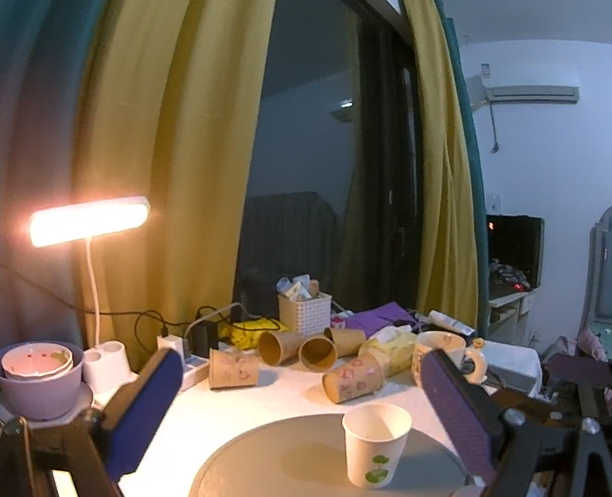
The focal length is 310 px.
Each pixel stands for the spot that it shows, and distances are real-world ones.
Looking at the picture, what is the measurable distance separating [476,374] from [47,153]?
780 millimetres

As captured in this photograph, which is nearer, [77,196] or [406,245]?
[77,196]

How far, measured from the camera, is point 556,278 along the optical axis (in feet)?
5.39

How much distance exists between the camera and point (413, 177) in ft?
4.27

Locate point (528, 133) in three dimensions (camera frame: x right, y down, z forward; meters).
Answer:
(1.681, -0.903, 1.751)

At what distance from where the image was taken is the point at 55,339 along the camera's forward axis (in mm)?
362

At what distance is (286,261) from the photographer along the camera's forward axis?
102.6cm

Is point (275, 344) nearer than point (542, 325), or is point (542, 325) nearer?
point (275, 344)

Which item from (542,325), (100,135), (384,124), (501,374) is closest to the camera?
(100,135)

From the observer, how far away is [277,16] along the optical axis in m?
0.90

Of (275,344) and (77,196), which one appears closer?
(77,196)

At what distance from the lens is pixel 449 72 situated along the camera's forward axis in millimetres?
1251

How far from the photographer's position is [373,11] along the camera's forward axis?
1.23m

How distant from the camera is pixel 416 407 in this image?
1.379 feet

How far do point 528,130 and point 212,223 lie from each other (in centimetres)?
237.2

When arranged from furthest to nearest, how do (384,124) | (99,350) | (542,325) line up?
(542,325), (384,124), (99,350)

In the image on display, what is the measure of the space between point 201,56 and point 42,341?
0.59 metres

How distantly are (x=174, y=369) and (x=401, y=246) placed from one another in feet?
4.16

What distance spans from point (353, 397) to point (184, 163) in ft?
1.62

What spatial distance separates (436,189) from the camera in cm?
119.4

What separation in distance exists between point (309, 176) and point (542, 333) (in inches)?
79.36

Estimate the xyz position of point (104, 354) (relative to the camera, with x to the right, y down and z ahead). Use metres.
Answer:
(-0.329, 0.168, 0.398)

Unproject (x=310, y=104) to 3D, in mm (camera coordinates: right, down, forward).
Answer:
(19, -551, 1084)
